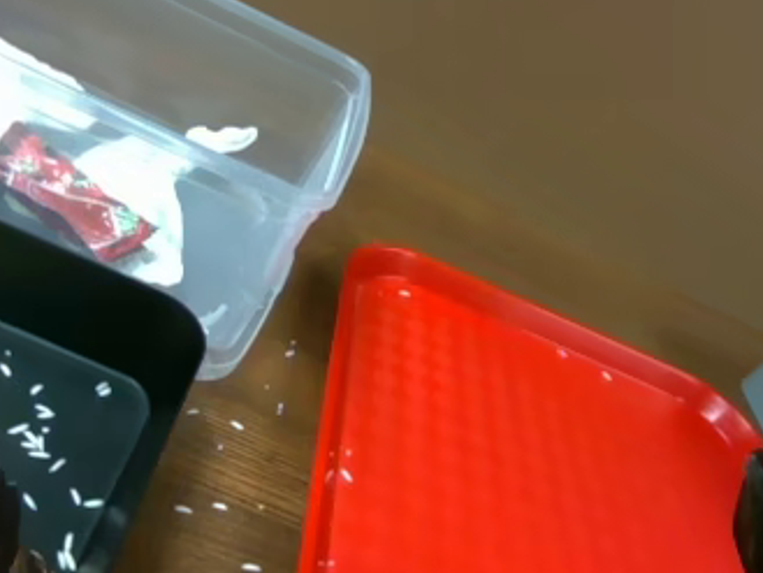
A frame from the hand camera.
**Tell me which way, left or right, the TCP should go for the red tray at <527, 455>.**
Pretty sure it's right.

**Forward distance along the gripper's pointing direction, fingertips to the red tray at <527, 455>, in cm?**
Roughly 22.6 centimeters.

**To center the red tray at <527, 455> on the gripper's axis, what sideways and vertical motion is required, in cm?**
Move 7.9 centimeters right and 20.8 centimeters down.

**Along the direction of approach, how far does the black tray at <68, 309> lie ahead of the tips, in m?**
I'd say 0.187 meters.

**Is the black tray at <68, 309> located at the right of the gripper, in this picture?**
no

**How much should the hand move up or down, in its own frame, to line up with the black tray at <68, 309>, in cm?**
You'd move 9.4 centimeters down.

